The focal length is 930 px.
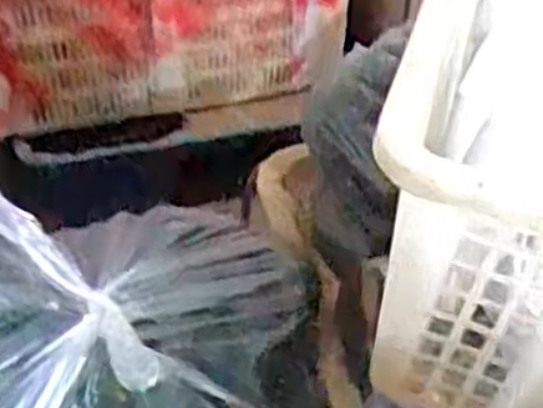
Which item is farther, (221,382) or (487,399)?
(221,382)

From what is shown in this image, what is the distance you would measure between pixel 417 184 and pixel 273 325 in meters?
0.354

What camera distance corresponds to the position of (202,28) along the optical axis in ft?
4.362

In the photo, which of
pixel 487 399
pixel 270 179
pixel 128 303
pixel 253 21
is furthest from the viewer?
pixel 253 21

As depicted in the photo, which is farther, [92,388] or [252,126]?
[252,126]

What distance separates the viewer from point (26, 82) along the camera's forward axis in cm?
137.5

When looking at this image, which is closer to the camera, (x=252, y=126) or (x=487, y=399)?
(x=487, y=399)

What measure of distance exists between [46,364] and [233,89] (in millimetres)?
820

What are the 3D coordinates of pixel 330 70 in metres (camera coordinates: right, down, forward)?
(0.100, -0.218, 1.577)

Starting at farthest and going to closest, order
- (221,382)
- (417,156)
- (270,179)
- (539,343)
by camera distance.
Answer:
(270,179) > (221,382) > (539,343) > (417,156)

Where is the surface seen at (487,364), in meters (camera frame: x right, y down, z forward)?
(0.093, 0.069, 0.390)

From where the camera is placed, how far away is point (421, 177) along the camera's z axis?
0.310 meters

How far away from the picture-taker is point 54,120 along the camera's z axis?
1.412 meters

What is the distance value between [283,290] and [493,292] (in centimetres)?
33.5

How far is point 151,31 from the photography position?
4.350ft

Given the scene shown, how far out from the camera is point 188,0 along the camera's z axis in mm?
1296

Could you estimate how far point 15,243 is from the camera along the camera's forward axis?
68.5cm

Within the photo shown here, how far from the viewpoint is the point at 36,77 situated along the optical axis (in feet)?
4.512

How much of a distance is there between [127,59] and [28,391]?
792mm

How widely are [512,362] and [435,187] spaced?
0.376ft

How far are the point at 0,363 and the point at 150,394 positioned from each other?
0.401ft

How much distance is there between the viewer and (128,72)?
4.505 feet

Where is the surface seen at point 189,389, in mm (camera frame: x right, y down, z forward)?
(-52, 119, 597)
